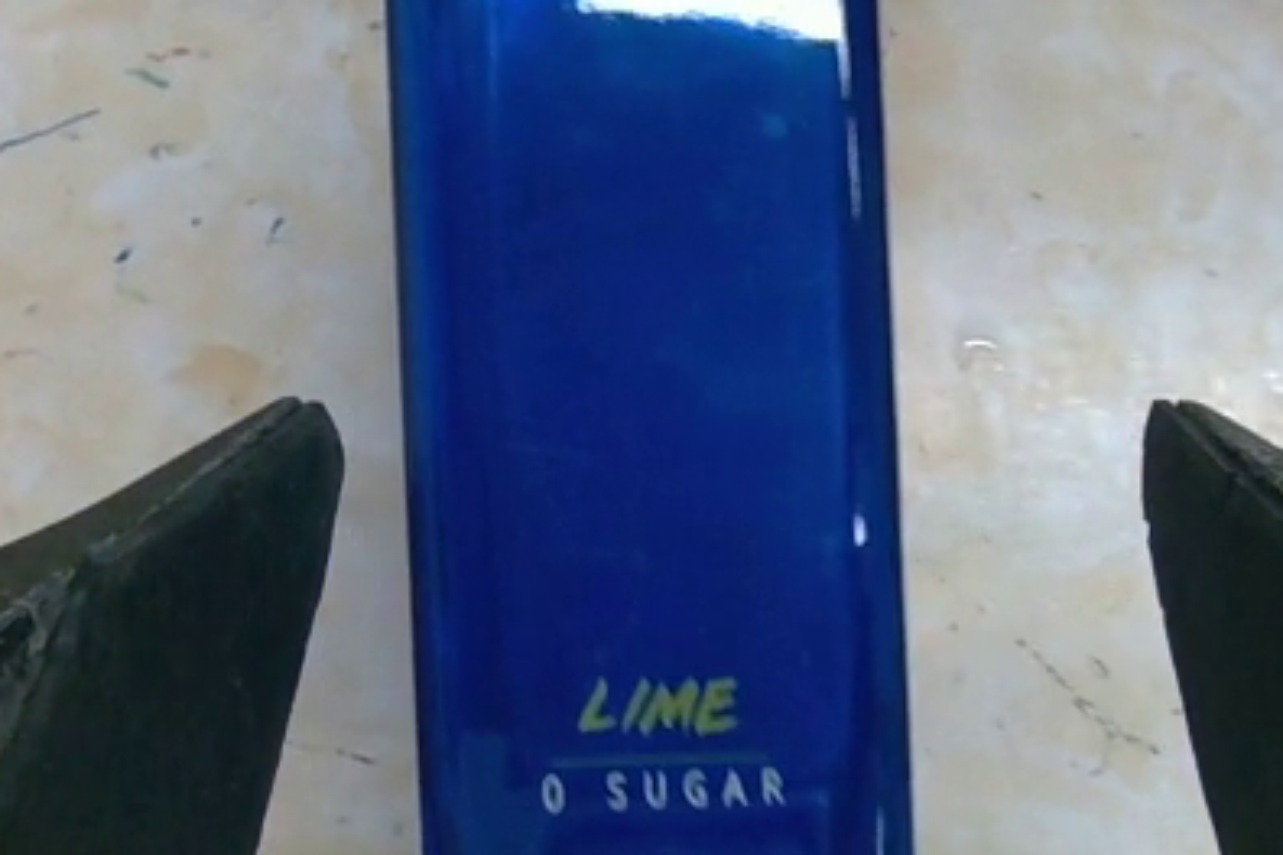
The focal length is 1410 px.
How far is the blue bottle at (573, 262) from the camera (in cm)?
16.6
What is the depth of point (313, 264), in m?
0.306
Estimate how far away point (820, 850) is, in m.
0.159
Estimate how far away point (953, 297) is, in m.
0.296
